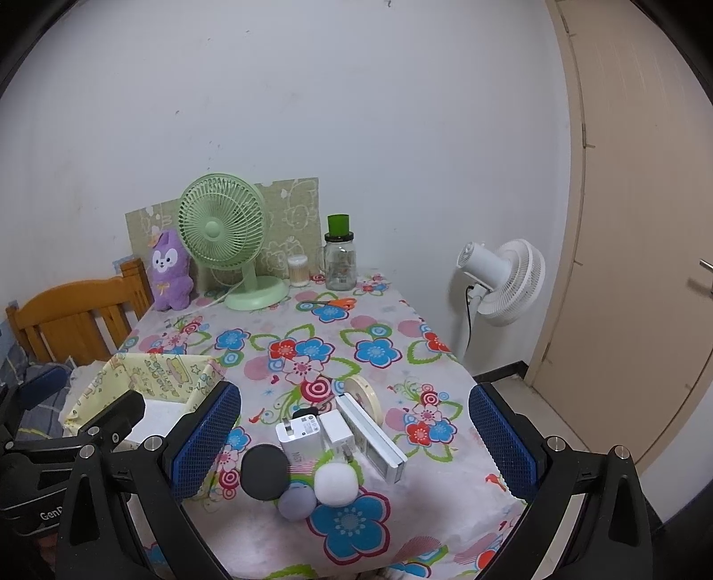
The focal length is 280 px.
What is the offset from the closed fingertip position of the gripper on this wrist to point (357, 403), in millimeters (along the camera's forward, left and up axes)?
(187, -3, -81)

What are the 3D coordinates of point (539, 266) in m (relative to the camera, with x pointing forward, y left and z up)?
(0.653, -0.535, 0.113)

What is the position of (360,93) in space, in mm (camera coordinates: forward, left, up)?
(596, -20, 587)

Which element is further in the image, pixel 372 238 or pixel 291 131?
pixel 372 238

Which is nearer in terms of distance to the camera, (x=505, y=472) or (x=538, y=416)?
(x=505, y=472)

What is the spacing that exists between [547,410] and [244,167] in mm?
1659

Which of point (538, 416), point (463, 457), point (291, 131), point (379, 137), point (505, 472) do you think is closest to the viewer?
point (505, 472)

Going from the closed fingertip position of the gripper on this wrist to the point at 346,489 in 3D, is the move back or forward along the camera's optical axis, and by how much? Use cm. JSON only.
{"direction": "forward", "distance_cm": 10.8}

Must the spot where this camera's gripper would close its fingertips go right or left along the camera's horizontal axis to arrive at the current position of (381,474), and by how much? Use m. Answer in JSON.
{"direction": "right", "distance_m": 0.030}

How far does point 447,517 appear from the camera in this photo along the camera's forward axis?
20.9 centimetres

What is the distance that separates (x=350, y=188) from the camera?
723mm

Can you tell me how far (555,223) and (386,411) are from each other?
3.750 ft

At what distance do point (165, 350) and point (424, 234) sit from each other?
790 mm

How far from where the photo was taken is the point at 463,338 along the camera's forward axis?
108.6cm

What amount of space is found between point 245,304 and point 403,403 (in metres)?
0.447

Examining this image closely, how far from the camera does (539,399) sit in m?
1.166

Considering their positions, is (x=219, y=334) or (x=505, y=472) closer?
(x=505, y=472)

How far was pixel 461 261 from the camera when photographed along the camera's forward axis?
0.781 m

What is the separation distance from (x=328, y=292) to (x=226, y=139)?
1.665ft

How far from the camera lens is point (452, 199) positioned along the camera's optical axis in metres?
0.800

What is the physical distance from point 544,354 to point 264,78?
1.616 metres

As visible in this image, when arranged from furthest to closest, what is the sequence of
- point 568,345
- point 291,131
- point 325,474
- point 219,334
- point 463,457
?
point 568,345 → point 291,131 → point 219,334 → point 463,457 → point 325,474

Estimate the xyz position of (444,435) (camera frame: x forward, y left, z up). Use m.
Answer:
(0.308, -0.115, -0.164)

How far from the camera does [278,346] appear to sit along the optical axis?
49.3cm

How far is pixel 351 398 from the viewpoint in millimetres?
325

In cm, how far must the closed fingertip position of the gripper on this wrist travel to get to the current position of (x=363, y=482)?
20.5

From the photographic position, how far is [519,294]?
2.175 feet
